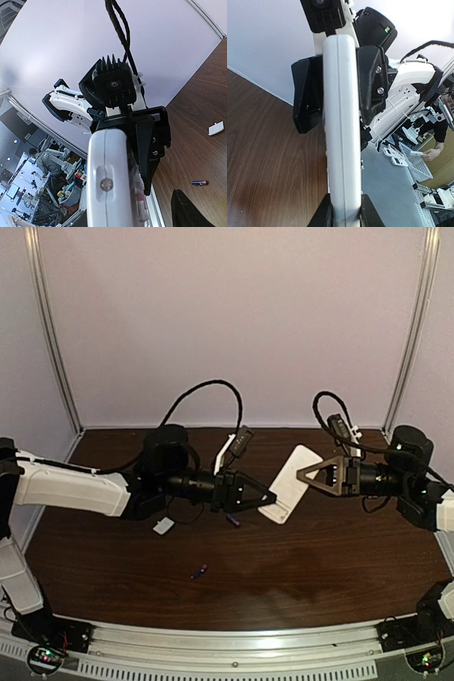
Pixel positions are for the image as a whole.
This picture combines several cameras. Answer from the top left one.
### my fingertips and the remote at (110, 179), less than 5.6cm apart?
yep

